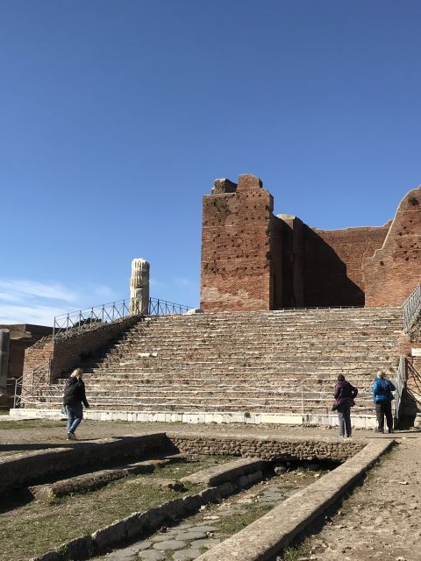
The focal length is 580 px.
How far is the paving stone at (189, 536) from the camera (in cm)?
534.0
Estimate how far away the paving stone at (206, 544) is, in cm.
504.5
